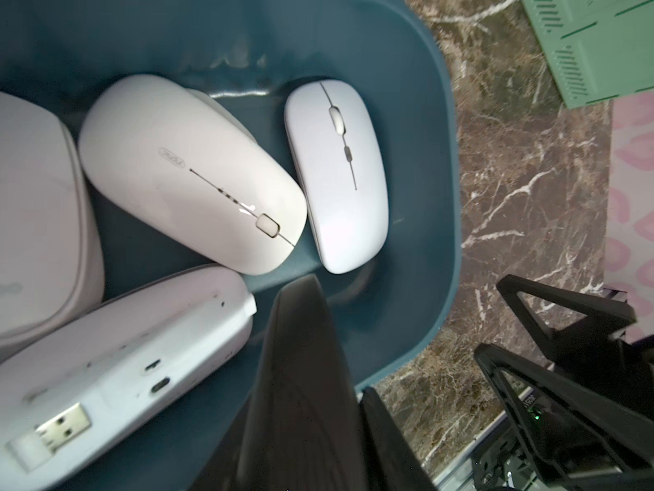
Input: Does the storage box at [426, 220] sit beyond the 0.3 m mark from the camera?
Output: no
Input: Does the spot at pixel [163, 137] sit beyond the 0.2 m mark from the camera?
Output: no
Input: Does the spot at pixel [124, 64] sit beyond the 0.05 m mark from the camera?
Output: yes
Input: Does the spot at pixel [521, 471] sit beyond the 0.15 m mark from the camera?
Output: yes
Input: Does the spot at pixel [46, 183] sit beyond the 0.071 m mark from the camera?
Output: yes
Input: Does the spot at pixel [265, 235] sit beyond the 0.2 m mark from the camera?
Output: no
